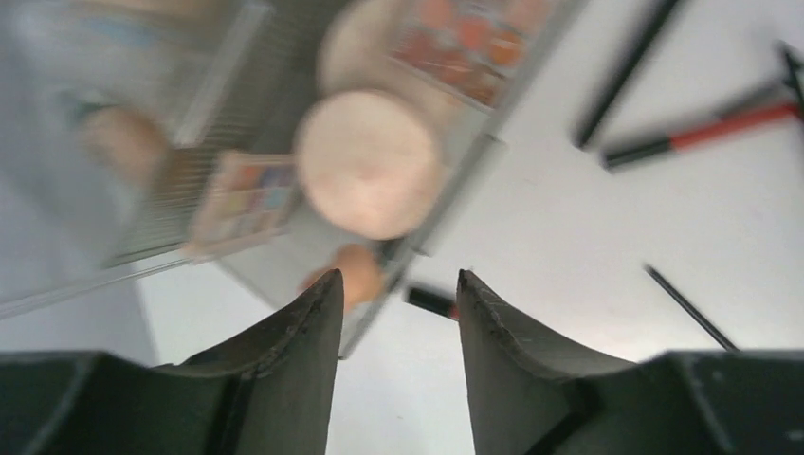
in camera coordinates (x right, y down, z forward), what is the position of the numbered palette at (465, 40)? use cm.
Answer:
(3.3, -10.2, 22.0)
xyz of the round tan compact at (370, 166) relative to the camera, in cm, axes x right, y down, z forward.
Answer:
(-1.9, -3.6, 23.3)
